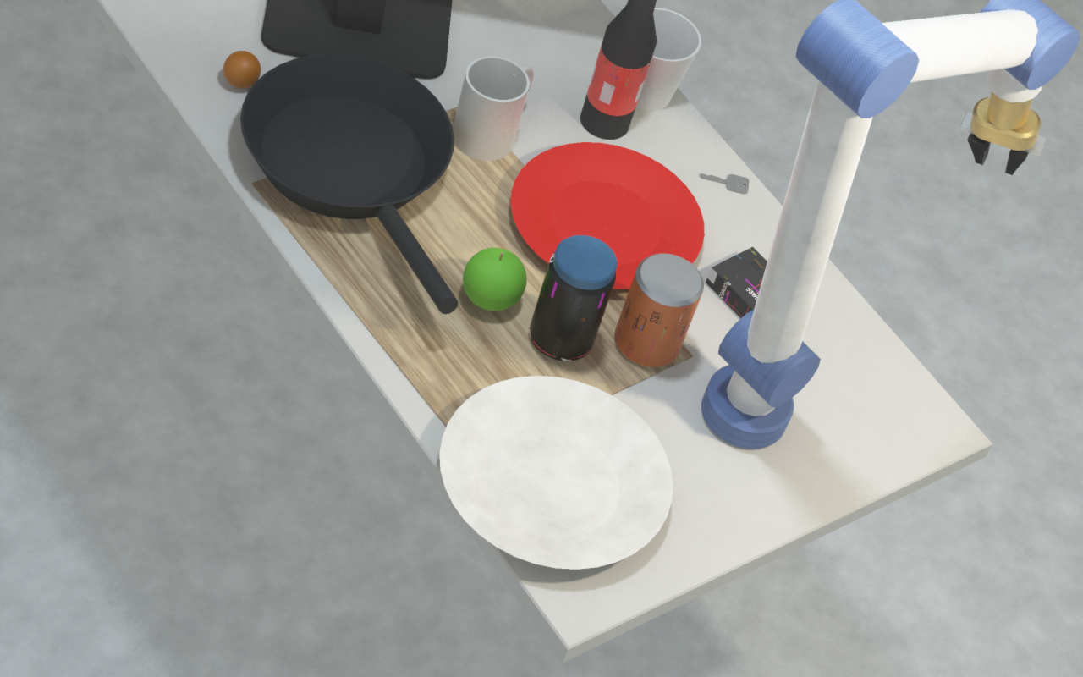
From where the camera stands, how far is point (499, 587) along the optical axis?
3.113 meters

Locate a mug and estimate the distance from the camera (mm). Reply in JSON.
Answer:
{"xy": [491, 107], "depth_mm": 2489}

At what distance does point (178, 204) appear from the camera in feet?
11.322

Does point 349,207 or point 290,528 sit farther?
point 290,528

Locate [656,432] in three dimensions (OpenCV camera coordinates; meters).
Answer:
(0.121, 0.099, 2.349)

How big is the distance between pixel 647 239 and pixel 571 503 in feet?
1.290

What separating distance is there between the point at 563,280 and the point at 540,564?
1.005ft

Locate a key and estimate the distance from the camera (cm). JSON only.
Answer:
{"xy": [731, 182], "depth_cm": 261.1}

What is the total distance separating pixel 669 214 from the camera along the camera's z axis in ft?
8.350

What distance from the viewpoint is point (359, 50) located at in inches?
103.05

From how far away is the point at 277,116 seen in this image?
2.526 meters

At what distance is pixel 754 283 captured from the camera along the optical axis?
248.0cm

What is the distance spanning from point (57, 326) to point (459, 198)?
0.976 meters

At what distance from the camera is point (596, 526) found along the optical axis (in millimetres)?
2246

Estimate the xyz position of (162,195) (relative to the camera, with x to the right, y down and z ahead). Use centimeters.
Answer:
(-59.0, -22.2, 345.6)

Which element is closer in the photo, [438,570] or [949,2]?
[438,570]

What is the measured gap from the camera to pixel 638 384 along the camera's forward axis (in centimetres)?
238.6

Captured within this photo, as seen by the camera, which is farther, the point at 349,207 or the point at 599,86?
the point at 599,86

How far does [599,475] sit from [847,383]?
33.3 centimetres
